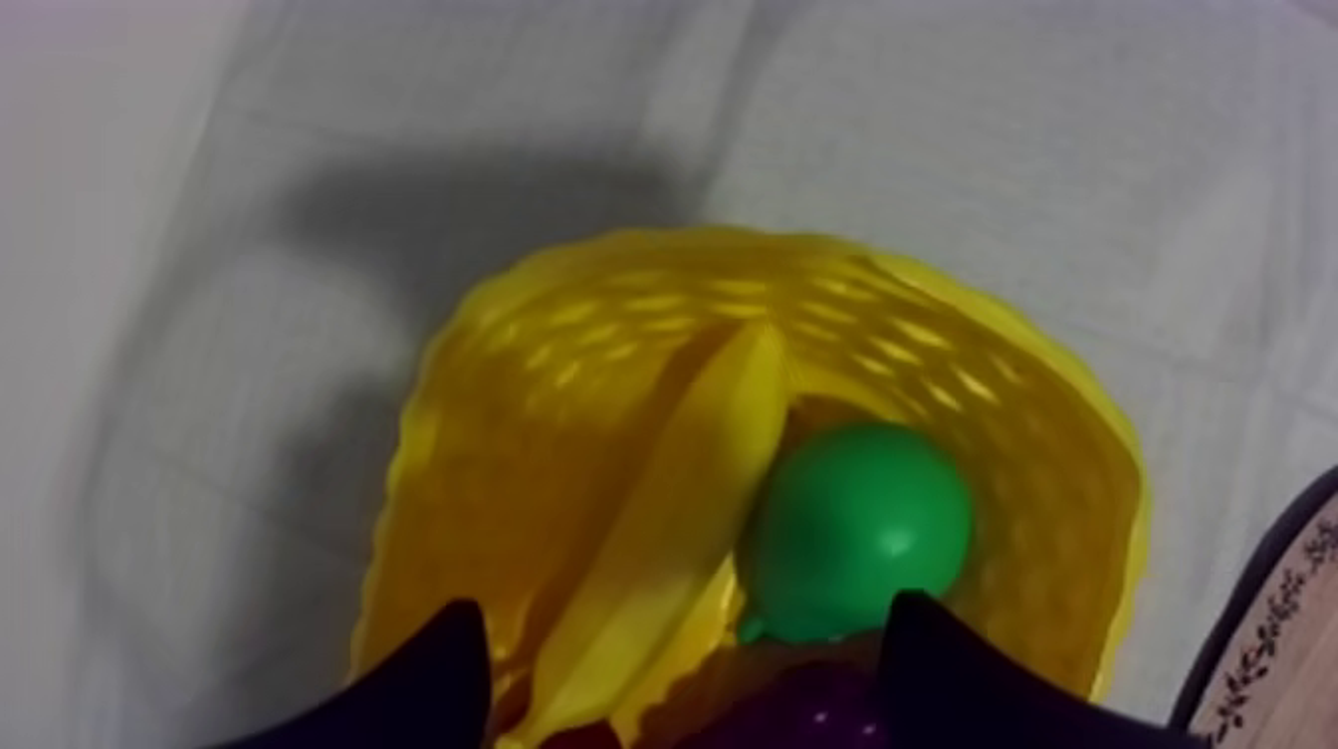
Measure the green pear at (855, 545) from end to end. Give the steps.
Real size ~ 6.7 cm
Endpoints: (855, 425), (855, 634)
Size in the image = 634 - 425 = 209 px
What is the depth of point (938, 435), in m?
0.235
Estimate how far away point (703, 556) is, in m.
0.239
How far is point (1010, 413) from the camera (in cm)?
20.1
